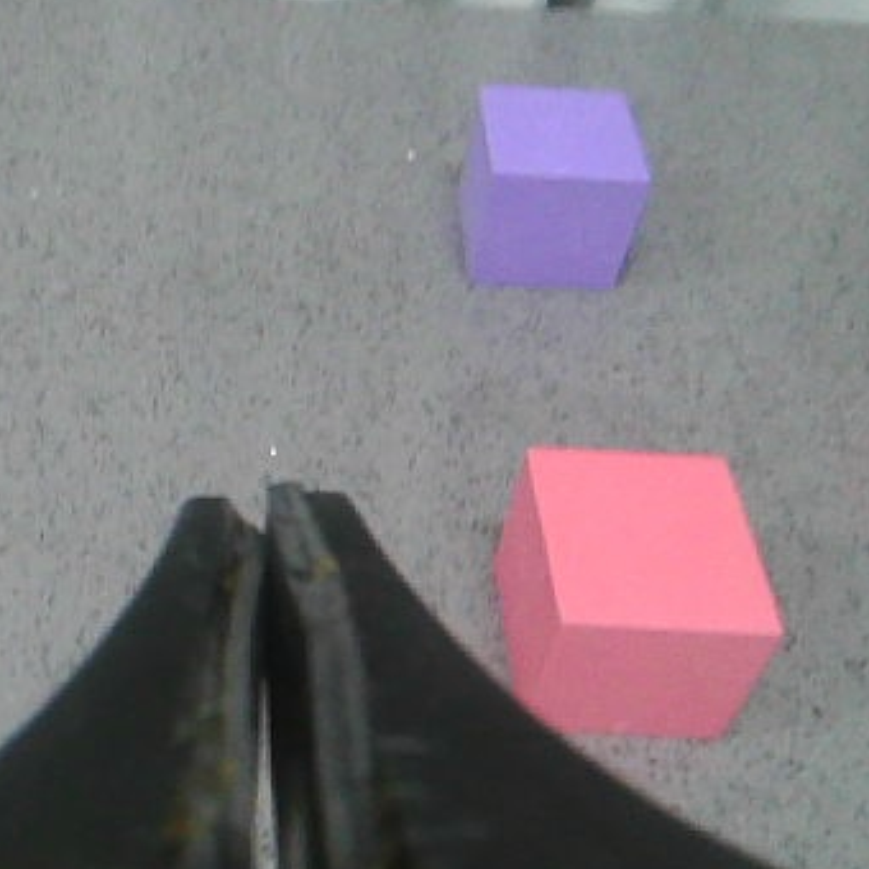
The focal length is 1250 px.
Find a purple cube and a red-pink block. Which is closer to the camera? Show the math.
Purple cube: pixel (555, 172), depth ~ 48.0 cm
Red-pink block: pixel (642, 617), depth ~ 33.8 cm
Compare the depths: 33.8 < 48.0
Closer to the camera: red-pink block
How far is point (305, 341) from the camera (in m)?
0.492
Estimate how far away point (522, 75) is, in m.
0.637
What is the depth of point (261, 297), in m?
0.510
